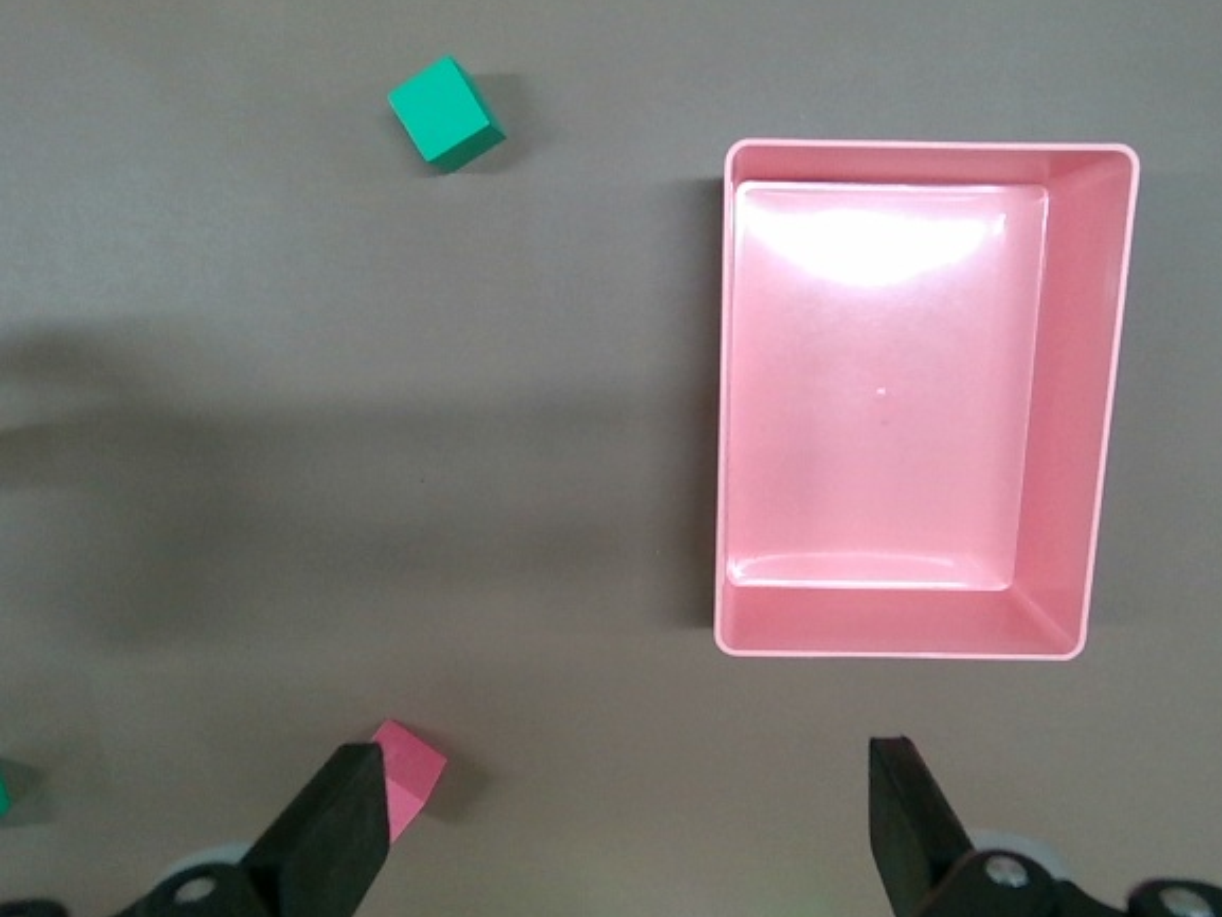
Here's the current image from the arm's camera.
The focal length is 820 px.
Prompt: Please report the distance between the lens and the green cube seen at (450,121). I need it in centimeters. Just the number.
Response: 51.9

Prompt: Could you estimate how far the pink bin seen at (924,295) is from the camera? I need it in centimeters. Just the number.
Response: 58.1

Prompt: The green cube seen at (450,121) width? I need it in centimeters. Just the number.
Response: 5.2

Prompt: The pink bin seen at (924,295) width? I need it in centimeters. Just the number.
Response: 25.4

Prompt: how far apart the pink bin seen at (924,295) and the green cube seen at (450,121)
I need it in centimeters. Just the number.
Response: 34.0

